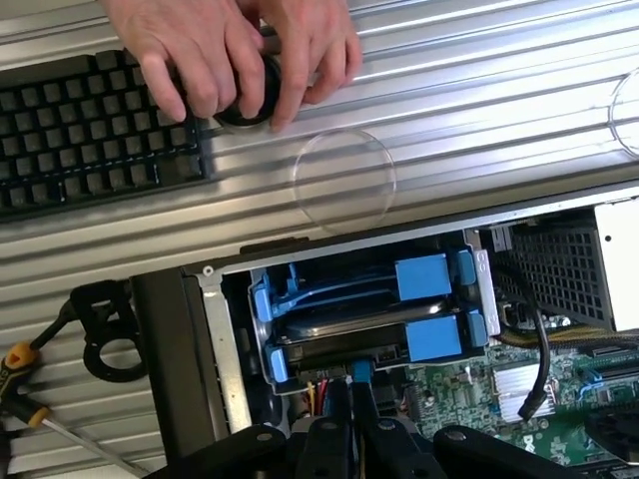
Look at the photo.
Prompt: How far into the scene is the disk @ (364, 333), counting from the camera (mm)?
Response: 212 mm.

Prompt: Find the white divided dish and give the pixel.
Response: There isn't a white divided dish in this view.

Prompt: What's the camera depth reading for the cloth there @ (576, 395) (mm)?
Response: I'd need a view that shows the cloth there, and this one doesn't.

Prompt: Locate a keyboard and estimate the distance from the camera (mm).
Response: (90, 130), 336 mm

Prompt: depth of the surface at (207, 221)
(in mm)
Response: 369 mm.

